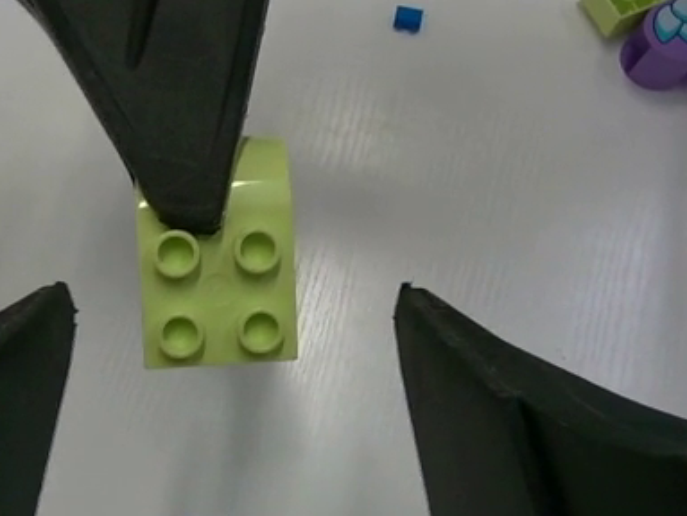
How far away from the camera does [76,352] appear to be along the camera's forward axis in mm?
348

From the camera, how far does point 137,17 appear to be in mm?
134

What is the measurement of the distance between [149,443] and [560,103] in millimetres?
288

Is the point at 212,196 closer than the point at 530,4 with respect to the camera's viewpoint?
Yes

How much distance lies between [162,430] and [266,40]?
0.228 m

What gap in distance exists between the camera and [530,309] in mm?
371

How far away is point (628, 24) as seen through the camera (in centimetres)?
41.0

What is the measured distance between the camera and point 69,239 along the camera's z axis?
0.364 meters

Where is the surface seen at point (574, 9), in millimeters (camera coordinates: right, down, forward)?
(136, -148, 426)

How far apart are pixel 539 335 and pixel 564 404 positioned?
0.289m

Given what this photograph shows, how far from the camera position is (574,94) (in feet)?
1.344

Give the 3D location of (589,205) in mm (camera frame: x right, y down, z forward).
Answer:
(130, -29, 390)

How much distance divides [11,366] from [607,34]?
0.395m

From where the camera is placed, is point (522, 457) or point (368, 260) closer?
point (522, 457)

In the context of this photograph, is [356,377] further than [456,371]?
Yes

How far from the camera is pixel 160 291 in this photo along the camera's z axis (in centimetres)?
13.5

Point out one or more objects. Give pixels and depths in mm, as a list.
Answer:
- lime green four-stud plastic brick [223, 275]: 136 mm

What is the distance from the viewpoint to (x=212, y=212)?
0.132 metres
